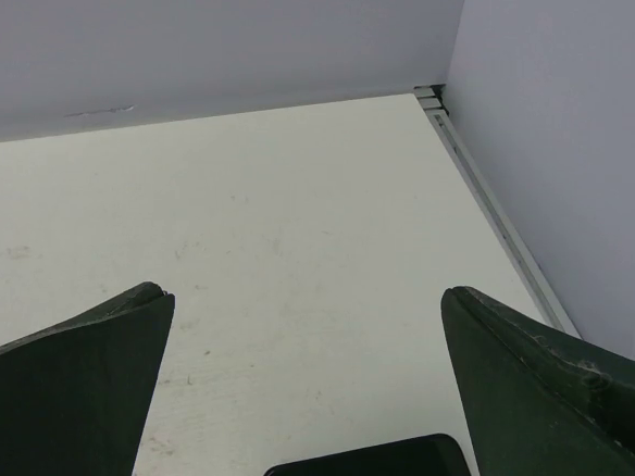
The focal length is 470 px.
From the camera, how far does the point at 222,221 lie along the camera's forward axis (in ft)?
1.727

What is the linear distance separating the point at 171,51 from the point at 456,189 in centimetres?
40.9

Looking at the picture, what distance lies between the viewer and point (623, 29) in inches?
14.80

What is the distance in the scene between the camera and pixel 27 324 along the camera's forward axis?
0.440 meters

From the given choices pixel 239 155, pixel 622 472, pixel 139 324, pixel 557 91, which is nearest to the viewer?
pixel 622 472

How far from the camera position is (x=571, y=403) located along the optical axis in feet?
0.257

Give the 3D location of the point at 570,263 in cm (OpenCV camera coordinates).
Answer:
(25.2, 2.5, 47.0)

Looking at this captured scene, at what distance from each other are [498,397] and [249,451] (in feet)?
1.000

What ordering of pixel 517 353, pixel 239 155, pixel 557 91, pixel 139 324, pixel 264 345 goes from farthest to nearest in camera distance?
pixel 239 155, pixel 557 91, pixel 264 345, pixel 139 324, pixel 517 353

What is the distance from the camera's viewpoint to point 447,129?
0.648 meters

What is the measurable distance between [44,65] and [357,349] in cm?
53.7

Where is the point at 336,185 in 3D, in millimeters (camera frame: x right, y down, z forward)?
(23, -63, 563)

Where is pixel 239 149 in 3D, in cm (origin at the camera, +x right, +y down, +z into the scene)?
(-10.0, -11.5, 61.0)

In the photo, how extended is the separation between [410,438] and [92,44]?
1.917 feet

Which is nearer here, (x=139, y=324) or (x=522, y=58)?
(x=139, y=324)

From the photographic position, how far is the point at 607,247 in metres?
0.421

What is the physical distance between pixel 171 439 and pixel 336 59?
53.0 centimetres

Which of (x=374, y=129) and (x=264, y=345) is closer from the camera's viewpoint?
(x=264, y=345)

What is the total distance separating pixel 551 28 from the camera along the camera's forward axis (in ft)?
1.508

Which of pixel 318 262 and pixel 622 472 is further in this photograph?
pixel 318 262

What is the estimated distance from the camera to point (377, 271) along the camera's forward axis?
480 millimetres

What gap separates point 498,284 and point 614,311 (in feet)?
0.331

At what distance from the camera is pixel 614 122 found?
39.6cm
